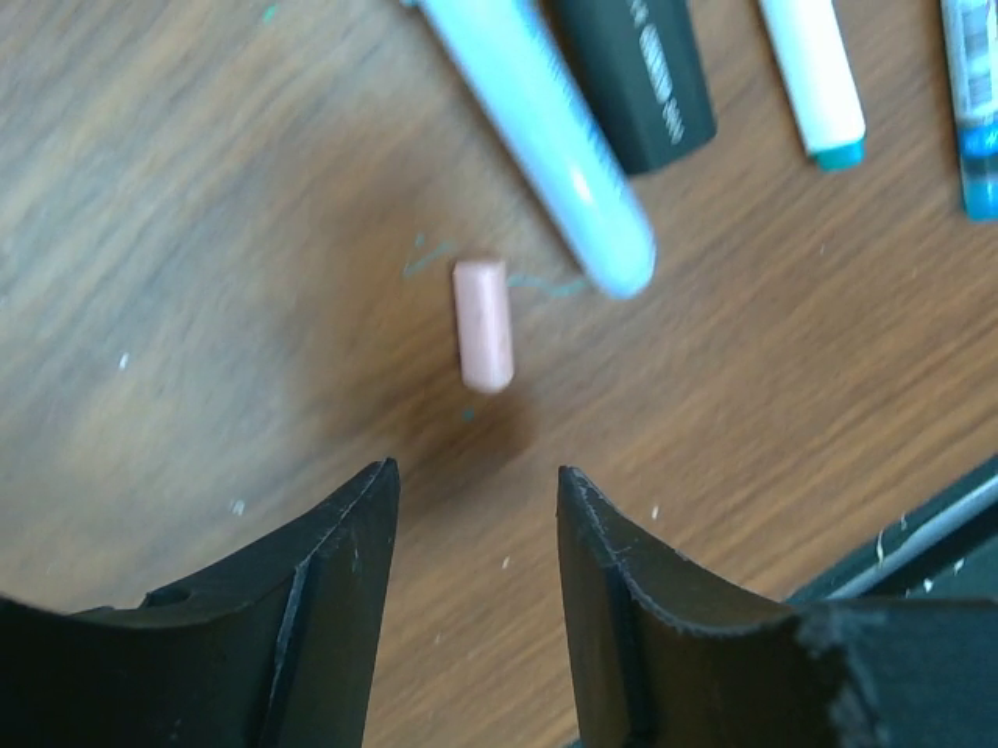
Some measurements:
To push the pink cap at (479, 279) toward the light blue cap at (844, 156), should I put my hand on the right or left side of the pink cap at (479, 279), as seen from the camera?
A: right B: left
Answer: B
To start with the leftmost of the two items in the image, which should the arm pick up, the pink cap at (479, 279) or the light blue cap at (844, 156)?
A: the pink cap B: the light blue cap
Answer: A
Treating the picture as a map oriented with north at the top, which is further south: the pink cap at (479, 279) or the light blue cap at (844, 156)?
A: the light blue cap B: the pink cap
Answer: B
